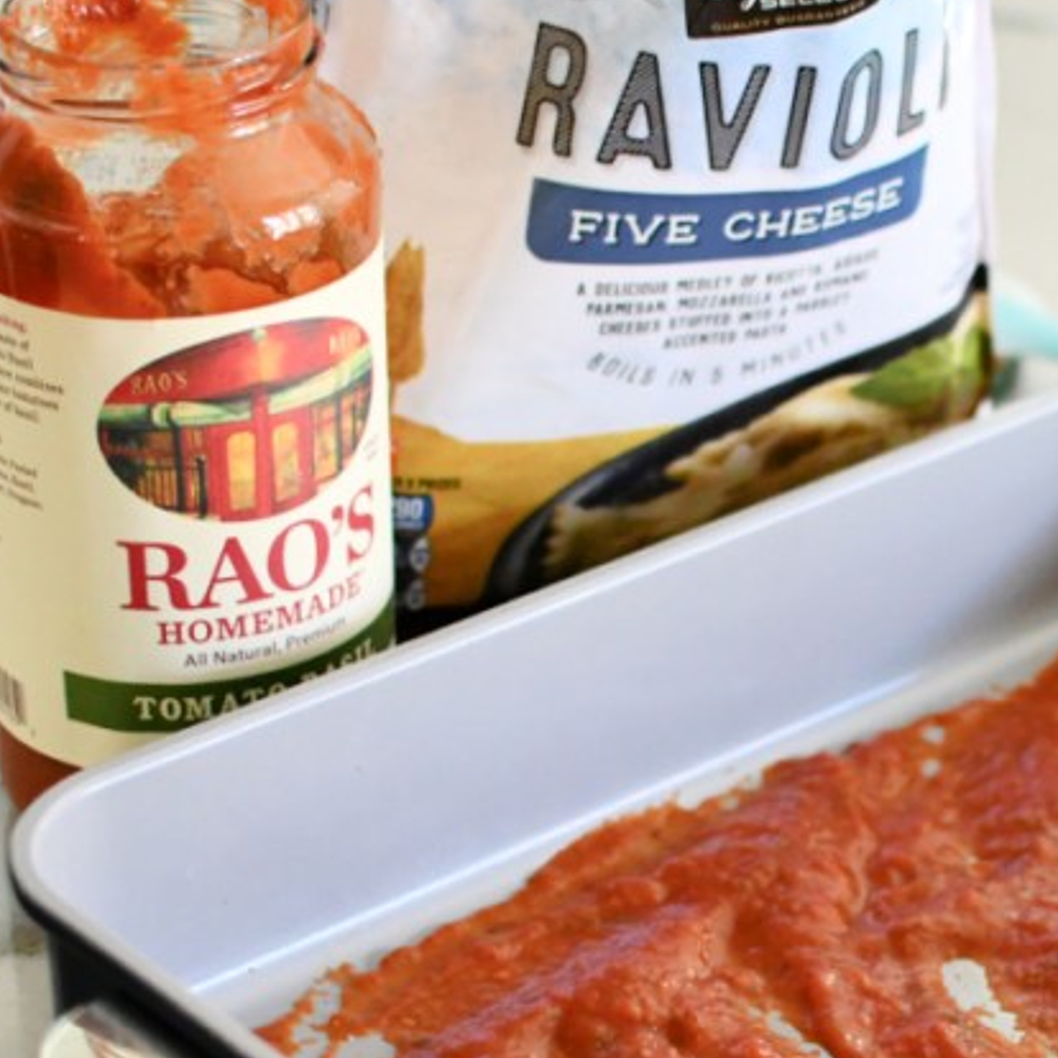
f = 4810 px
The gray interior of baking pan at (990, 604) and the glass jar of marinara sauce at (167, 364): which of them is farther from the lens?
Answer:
gray interior of baking pan
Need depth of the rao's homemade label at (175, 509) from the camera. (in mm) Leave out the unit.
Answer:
913
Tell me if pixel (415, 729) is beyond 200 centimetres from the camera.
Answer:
no
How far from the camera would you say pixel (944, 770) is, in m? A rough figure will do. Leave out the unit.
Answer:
1.06
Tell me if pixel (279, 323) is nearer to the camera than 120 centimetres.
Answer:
yes
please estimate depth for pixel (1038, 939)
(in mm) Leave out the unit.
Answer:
988
